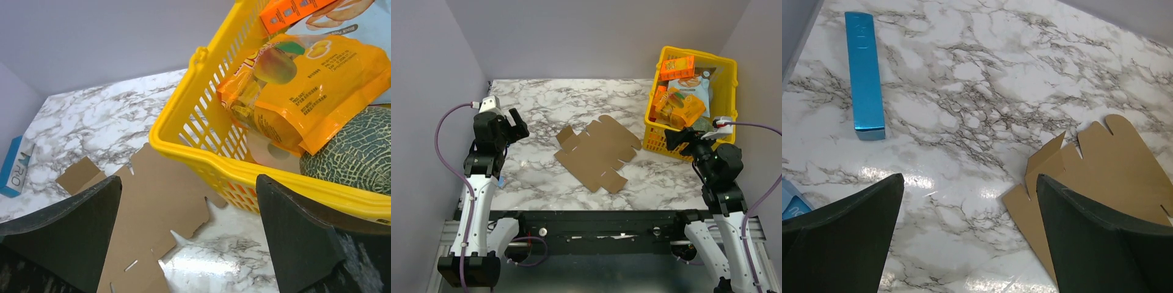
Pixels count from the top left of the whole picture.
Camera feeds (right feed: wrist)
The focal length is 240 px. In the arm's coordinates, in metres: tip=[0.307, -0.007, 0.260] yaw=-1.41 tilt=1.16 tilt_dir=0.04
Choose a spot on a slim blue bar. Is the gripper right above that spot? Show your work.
Slim blue bar: at (864, 73)
Going straight down, the gripper lands at: (933, 201)
Offset right in the image ~ -0.112 m
Offset up in the image ~ 0.176 m
Image right, in the arm's axes = (cos(yaw), sin(yaw)) = (cos(-1.41), sin(-1.41)) = (0.160, -0.987)
Image up, in the arm's axes = (-sin(yaw), cos(yaw)) = (0.987, 0.160)
Move = offset right * image right + offset up * image up = -0.112 * (0.160, -0.987) + 0.176 * (0.987, 0.160) = (0.156, 0.139) m
Goal = tip + move = (0.307, -0.007) + (0.156, 0.139) = (0.463, 0.132) m
Distance to move = sqrt(0.156**2 + 0.139**2) = 0.209 m
Lined up (within 0.02 m)? 0.209 >= 0.02, so no
